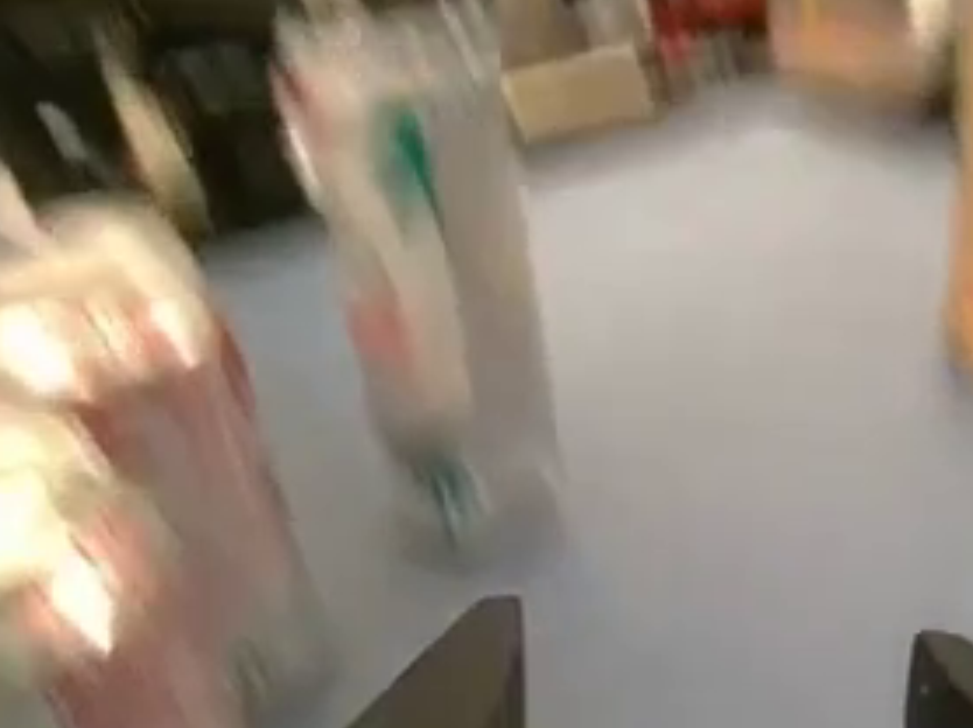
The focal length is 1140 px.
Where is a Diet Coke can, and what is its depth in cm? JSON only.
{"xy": [78, 327], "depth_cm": 24.4}
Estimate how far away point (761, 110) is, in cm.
82.3
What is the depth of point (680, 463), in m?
0.40
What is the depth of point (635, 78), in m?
0.81
